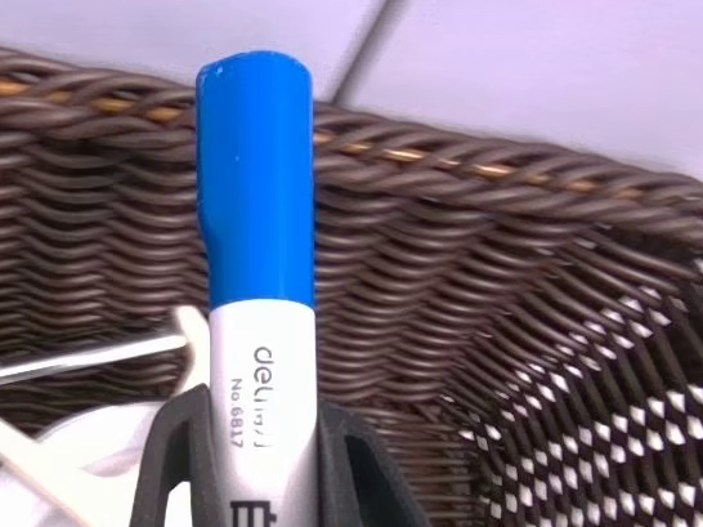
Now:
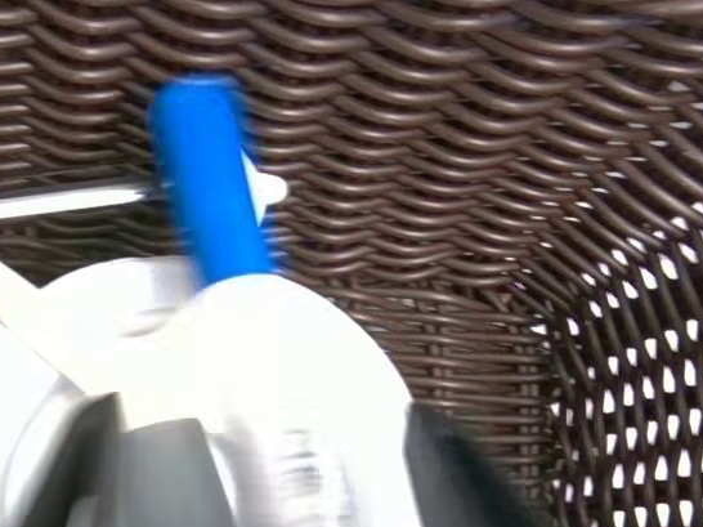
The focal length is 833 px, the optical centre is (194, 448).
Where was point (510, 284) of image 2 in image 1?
[438, 398]
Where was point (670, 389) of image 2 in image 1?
[573, 486]
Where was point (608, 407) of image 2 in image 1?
[526, 501]
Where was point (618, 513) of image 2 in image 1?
out of view
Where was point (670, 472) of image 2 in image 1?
out of view
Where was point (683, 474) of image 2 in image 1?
out of view
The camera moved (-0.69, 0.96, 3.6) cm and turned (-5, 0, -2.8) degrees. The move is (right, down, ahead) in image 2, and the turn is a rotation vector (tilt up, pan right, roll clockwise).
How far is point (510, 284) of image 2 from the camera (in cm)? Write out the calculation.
In image 1: (438, 398)
Lens distortion: small
Corrected for the turn = (438, 398) rotated by (5, 0, 2.8) degrees = (444, 337)
Shift in x = 444 - 510 = -66 px
Pixels from centre = 444 - 194 = 250 px
Depth = (focal length * move right - pixels from centre * move ahead) / shift = (833 * (-0.69) - 250 * 3.6) / (-66) = (-574.77 - 900) / (-66) = -1474.77 / (-66) = 22.3 cm
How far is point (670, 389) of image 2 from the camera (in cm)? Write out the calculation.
In image 1: (573, 486)
Lens distortion: small
Corrected for the turn = (573, 486) rotated by (5, 0, 2.8) degrees = (572, 432)
Shift in x = 572 - 670 = -98 px
Pixels from centre = 572 - 194 = 378 px
Depth = (focal length * move right - pixels from centre * move ahead) / shift = (833 * (-0.69) - 378 * 3.6) / (-98) = (-574.77 - 1360.8) / (-98) = -1935.57 / (-98) = 19.8 cm
